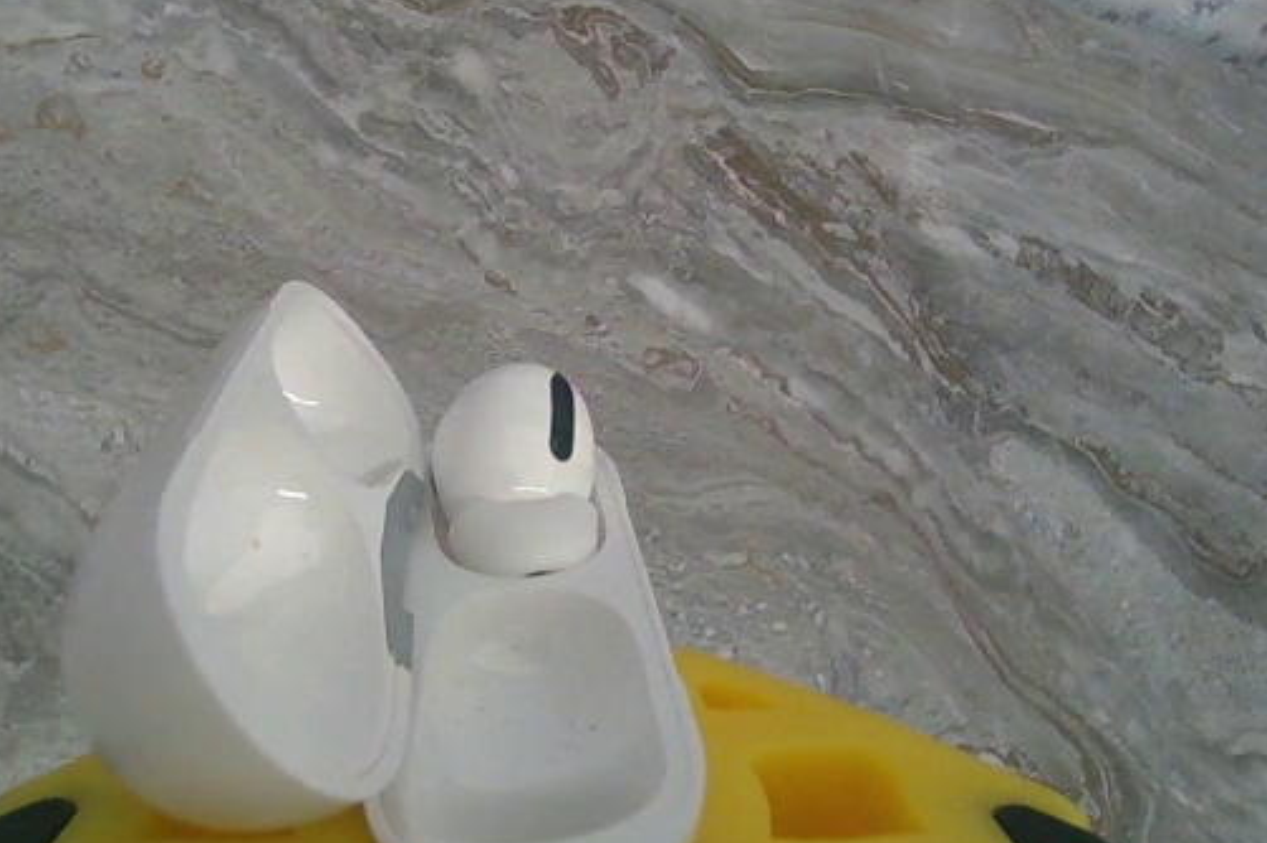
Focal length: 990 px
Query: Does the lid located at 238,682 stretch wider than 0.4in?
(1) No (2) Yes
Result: (2)
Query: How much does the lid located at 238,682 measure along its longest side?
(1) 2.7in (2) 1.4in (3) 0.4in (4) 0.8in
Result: (2)
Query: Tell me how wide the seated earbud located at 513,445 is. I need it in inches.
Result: 0.5in
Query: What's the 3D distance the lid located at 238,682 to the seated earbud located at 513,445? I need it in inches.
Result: 1.3in
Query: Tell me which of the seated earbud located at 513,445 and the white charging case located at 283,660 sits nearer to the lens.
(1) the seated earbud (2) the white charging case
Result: (2)
